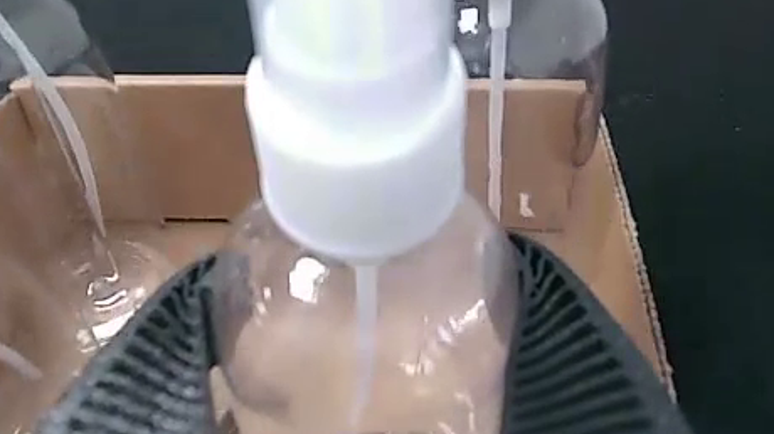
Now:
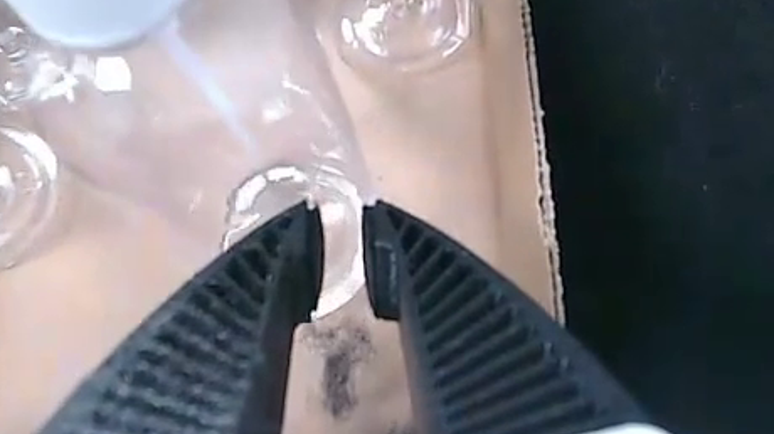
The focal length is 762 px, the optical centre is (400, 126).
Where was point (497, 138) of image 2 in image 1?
hidden
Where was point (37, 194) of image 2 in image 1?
out of view
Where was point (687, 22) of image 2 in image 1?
out of view
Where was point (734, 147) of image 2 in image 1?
out of view
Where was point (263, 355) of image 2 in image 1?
on the gripper
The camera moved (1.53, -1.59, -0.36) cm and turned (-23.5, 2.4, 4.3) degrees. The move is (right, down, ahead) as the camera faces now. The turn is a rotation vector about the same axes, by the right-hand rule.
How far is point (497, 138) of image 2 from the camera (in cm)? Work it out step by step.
In image 1: hidden, so can't triangulate
Depth by eye: about 18.7 cm
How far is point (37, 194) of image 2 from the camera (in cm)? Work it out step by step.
In image 1: out of view, so can't triangulate
Depth by eye: about 19.8 cm
